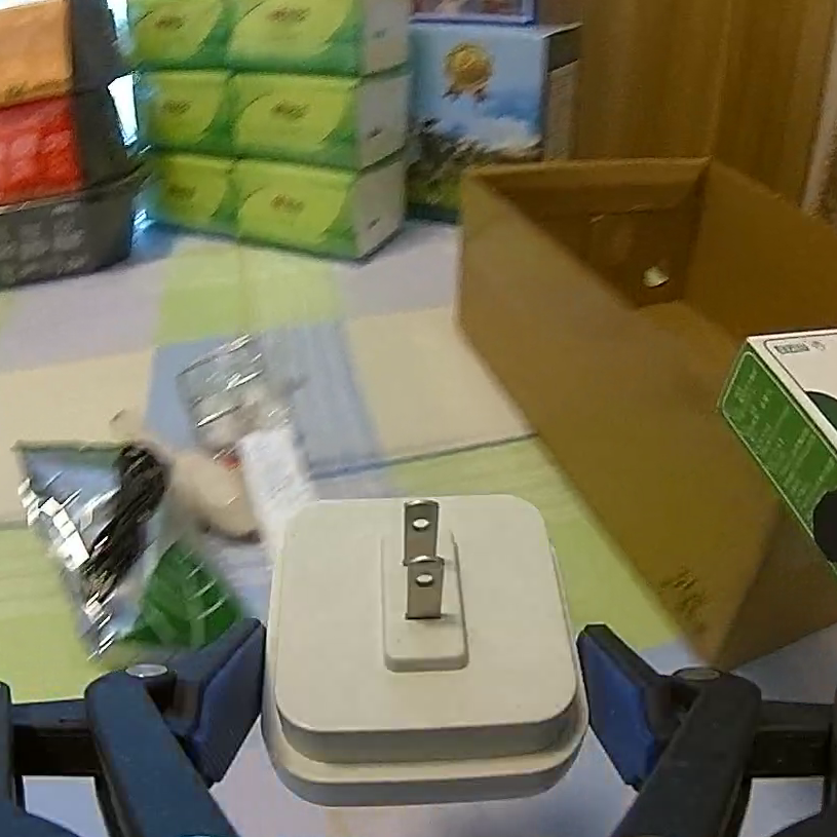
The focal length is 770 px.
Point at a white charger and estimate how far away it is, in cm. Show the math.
Position in the image: (420, 677)
Edge pixels: (267, 656), (572, 645)
Size in the image = sqrt((572 - 267)^2 + (656 - 645)^2) = 305 px
True size: about 5.4 cm
Distance from the camera = focal length * true size / size in the image = 770 * 5.4 / 305 = 13.6 cm
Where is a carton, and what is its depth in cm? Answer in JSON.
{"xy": [711, 260], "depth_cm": 57.7}
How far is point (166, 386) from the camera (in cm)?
51.4
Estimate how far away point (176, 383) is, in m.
0.517
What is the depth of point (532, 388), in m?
0.460
